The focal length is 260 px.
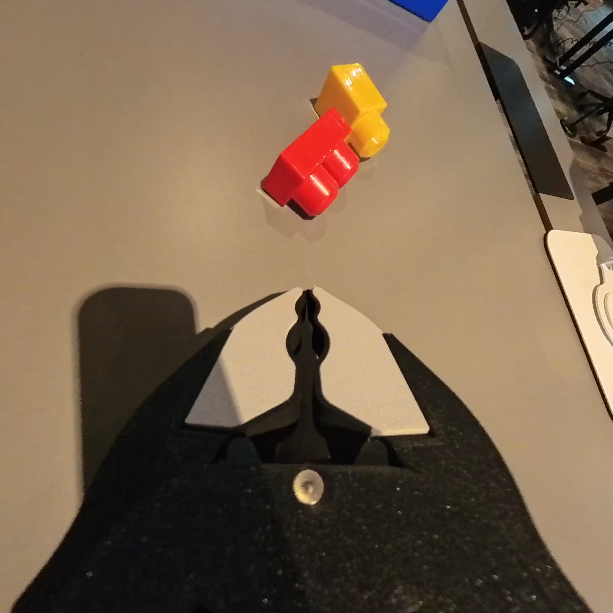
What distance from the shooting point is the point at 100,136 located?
138 mm

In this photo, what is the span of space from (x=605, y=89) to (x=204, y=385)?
6181 millimetres

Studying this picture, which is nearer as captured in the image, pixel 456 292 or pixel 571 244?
pixel 456 292

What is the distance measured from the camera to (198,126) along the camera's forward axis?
0.162 metres

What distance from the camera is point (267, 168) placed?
0.573 ft

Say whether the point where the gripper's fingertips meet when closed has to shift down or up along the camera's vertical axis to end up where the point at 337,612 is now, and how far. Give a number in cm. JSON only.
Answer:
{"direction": "down", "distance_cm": 5.3}

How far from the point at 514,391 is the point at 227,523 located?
9.91 inches

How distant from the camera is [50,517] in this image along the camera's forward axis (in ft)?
0.314

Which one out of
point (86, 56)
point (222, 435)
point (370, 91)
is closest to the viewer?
point (222, 435)

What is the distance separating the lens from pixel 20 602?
39mm

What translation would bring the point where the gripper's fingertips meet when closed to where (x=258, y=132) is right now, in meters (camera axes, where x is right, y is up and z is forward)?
(-0.033, 0.111, 0.036)

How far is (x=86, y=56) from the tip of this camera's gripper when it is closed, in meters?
0.181

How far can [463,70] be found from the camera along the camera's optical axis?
13.09 inches

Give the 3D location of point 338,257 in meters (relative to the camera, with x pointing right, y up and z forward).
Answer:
(0.022, 0.034, 0.179)

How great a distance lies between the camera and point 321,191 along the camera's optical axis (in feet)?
0.512

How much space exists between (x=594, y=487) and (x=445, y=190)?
0.947 feet

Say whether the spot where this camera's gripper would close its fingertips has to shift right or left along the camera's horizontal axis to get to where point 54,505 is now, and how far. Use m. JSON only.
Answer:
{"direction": "left", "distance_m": 0.094}

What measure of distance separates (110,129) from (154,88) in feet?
0.139

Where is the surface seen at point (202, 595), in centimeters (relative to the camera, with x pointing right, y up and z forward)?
(-1.5, -4.2, 3.7)

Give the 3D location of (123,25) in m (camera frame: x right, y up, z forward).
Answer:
(-0.114, 0.175, 0.161)

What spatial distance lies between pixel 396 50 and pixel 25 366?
0.410 metres

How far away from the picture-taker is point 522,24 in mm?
1701

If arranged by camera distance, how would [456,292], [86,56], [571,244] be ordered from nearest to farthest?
1. [86,56]
2. [456,292]
3. [571,244]

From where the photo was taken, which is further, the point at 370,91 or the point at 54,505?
the point at 370,91

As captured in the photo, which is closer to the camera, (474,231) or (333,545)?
(333,545)

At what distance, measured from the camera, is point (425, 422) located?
6.4 cm

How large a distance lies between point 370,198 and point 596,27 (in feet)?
16.830
